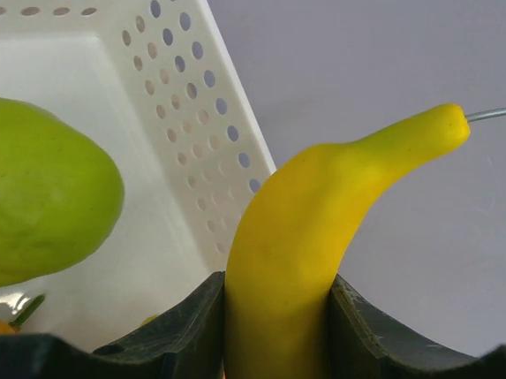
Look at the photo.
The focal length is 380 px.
1. If the yellow banana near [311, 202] were pushed to the white slotted basket near [118, 63], would it move closer to the viewer or farther from the viewer?
farther
2. Looking through the camera, how would the green pear near [12, 185] have to move, left/right, up/down and forward/back, to end up at the yellow banana near [311, 202]? Measure in inches. Count right and down and forward as positive.
(3.9, 0.3, -0.7)
3. Compared to the white slotted basket near [118, 63], which way vertically is the green pear in the image, down or up?
down
4. In this photo, is the white slotted basket near [118, 63] on the left or the right side of the gripper?
left
